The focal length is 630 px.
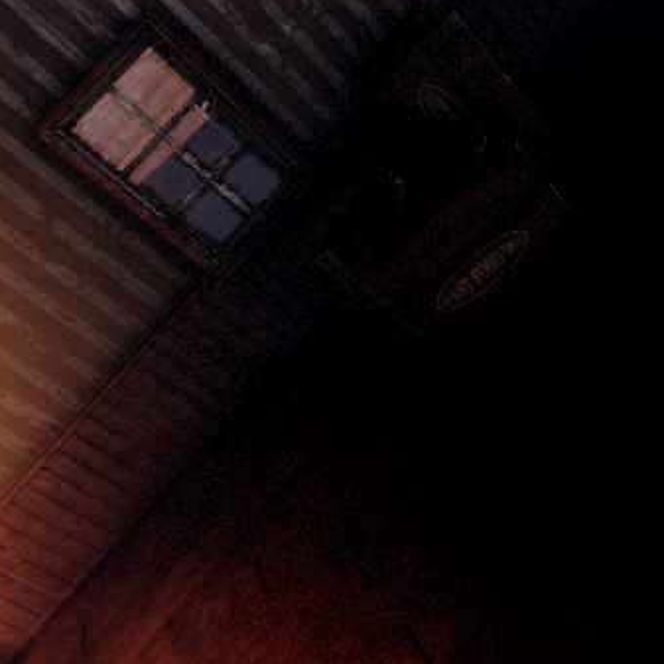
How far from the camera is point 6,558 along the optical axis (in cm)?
470

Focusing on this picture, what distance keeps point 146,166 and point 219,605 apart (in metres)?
12.4

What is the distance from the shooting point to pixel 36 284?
410 cm

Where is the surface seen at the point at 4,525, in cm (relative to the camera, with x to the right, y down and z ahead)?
(-225, 128, 460)

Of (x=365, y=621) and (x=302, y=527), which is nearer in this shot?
(x=365, y=621)

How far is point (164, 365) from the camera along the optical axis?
4543mm

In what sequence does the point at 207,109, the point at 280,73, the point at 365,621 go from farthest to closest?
1. the point at 207,109
2. the point at 280,73
3. the point at 365,621

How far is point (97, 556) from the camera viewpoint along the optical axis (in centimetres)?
492

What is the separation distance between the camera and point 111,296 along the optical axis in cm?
428

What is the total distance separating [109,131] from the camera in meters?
13.7

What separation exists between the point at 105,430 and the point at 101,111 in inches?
440

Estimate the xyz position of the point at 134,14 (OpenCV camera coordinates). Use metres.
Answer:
(-1.24, -1.99, 3.67)

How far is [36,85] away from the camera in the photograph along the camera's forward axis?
12.0 ft

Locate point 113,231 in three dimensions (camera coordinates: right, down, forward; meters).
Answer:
(-1.46, -0.69, 4.12)

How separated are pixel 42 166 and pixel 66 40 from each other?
31.2 inches

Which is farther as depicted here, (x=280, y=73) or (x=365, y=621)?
(x=280, y=73)

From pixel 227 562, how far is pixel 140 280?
1.85 meters

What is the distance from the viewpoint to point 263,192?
15682 millimetres

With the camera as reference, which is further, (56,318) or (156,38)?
(56,318)

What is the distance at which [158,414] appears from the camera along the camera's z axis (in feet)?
15.3

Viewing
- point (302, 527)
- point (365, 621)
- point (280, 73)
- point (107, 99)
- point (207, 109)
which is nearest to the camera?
point (365, 621)

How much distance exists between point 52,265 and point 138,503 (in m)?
1.89

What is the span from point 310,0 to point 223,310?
2229 millimetres
